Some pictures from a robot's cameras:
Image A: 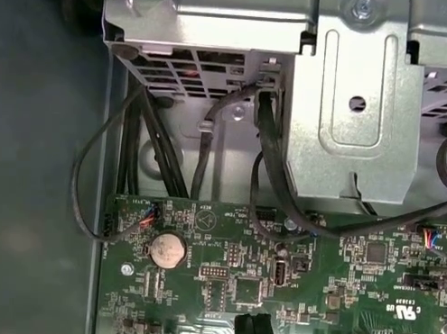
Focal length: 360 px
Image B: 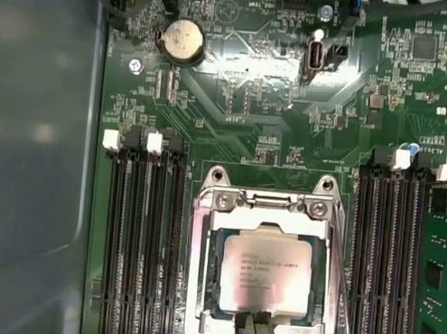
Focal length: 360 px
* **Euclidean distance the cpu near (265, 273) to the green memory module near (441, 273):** 80 mm.
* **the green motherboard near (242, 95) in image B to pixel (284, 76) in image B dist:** 24 mm.
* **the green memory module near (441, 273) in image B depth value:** 155 mm.
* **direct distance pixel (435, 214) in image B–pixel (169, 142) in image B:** 130 mm.
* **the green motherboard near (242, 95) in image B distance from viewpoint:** 185 mm.
